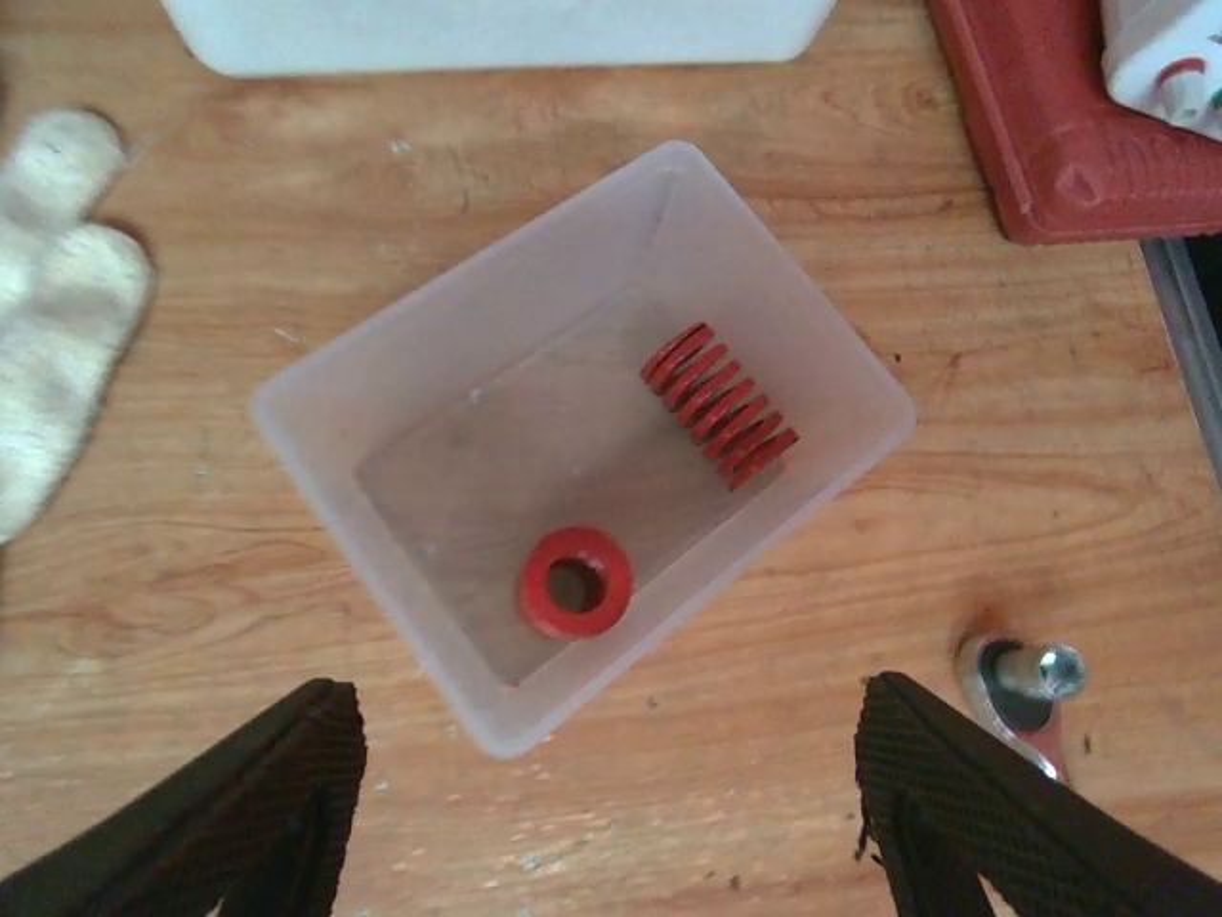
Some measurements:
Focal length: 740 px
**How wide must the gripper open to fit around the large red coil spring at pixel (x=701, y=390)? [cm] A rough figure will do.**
3 cm.

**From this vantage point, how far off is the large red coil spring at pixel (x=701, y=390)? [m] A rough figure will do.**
0.24 m.

